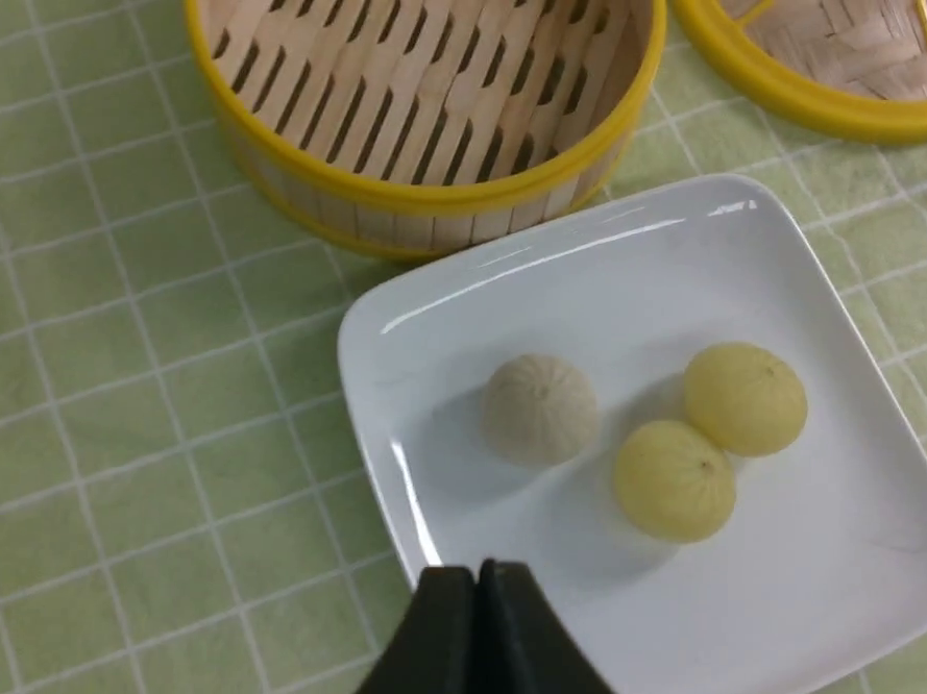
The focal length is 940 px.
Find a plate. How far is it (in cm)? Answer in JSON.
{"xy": [845, 563], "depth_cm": 44.1}
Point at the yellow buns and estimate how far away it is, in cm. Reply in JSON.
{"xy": [674, 481], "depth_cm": 40.6}
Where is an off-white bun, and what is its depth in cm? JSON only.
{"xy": [540, 409], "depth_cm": 40.9}
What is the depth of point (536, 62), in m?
0.49
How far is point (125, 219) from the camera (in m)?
0.48
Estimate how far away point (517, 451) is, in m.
0.42
